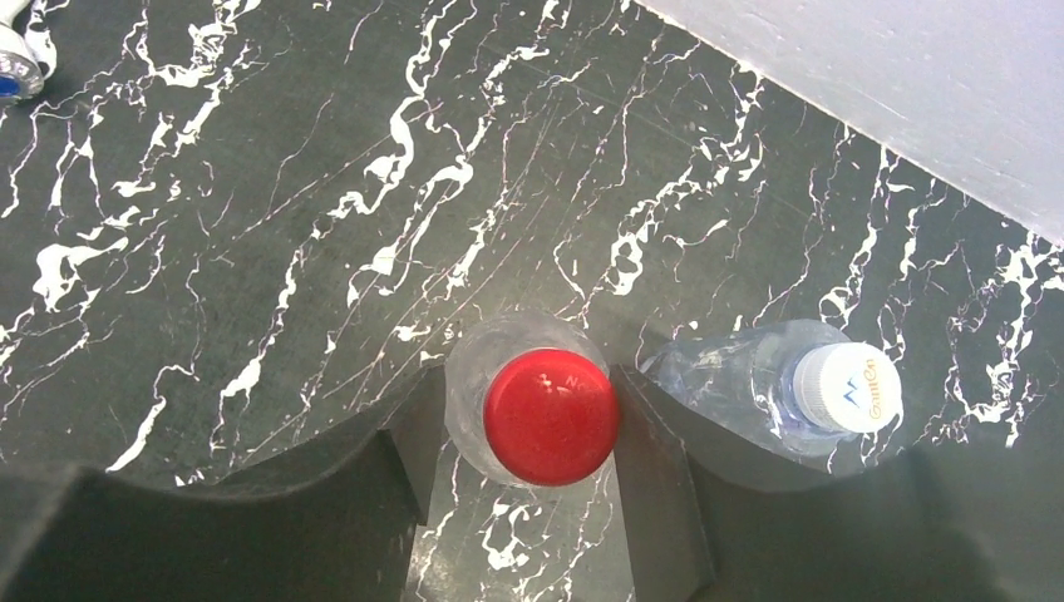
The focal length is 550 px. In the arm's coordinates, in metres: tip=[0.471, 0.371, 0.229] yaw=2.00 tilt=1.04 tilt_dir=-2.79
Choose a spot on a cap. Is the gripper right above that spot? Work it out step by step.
Cap: pixel (552, 413)
Where the gripper would land: (526, 376)
Offset right in the image ≈ 0.004 m
Offset up in the image ≈ -0.010 m
Image right, in the arm's axes = (cos(yaw), sin(yaw)) = (cos(2.00), sin(2.00)) = (-0.416, 0.909)
Image up, in the arm's axes = (-sin(yaw), cos(yaw)) = (-0.909, -0.416)
Move = offset right × image right + offset up × image up = 0.004 × (-0.416, 0.909) + (-0.010) × (-0.909, -0.416) = (0.007, 0.008) m
Goal = tip + move = (0.471, 0.371) + (0.007, 0.008) = (0.478, 0.379) m
Distance to move = √(0.007² + 0.008²) = 0.011 m
Lined up (within 0.02 m)? 0.011 < 0.02, so yes
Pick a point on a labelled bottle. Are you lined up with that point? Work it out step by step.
Labelled bottle: pixel (792, 385)
Where the gripper would land: (526, 376)
Offset right in the image ≈ 0.104 m
Offset up in the image ≈ -0.003 m
Image right, in the arm's axes = (cos(yaw), sin(yaw)) = (cos(2.00), sin(2.00)) = (-0.416, 0.909)
Image up, in the arm's axes = (-sin(yaw), cos(yaw)) = (-0.909, -0.416)
Move = offset right × image right + offset up × image up = 0.104 × (-0.416, 0.909) + (-0.003) × (-0.909, -0.416) = (-0.041, 0.096) m
Goal = tip + move = (0.471, 0.371) + (-0.041, 0.096) = (0.430, 0.467) m
Distance to move = √((-0.041)² + 0.096²) = 0.104 m
Lined up (within 0.02 m)? 0.104 ≥ 0.02, so no
